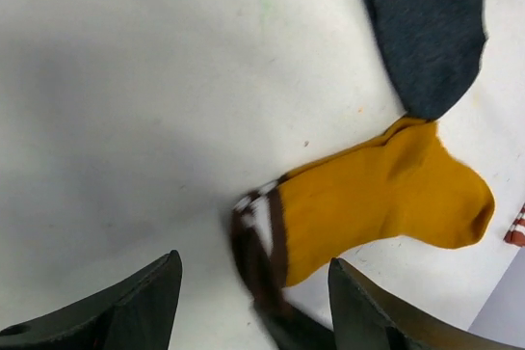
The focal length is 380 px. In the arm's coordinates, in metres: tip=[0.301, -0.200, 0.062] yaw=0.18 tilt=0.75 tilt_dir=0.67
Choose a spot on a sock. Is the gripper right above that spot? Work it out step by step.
Sock: pixel (393, 185)
Where the gripper would land: (189, 210)
Gap right in the picture ≈ 0.156 m
Gap up in the picture ≈ -0.029 m (as if seen from straight overhead; perspective puts the point's pixel above the landing spot)
Picture right, in the arm's axes = (cos(yaw), sin(yaw)) = (cos(0.18), sin(0.18)) = (0.984, 0.179)
Picture up, in the arm's axes = (-sin(yaw), cos(yaw)) = (-0.179, 0.984)
Move = gap right · picture right + gap up · picture up = 0.156 · (0.984, 0.179) + (-0.029) · (-0.179, 0.984) = (0.159, -0.001) m
Goal = tip + move = (0.301, -0.200) + (0.159, -0.001) = (0.460, -0.201) m
Distance to move = √(0.159² + (-0.001)²) = 0.159 m
Lined up (within 0.02 m)? 0.159 ≥ 0.02, so no
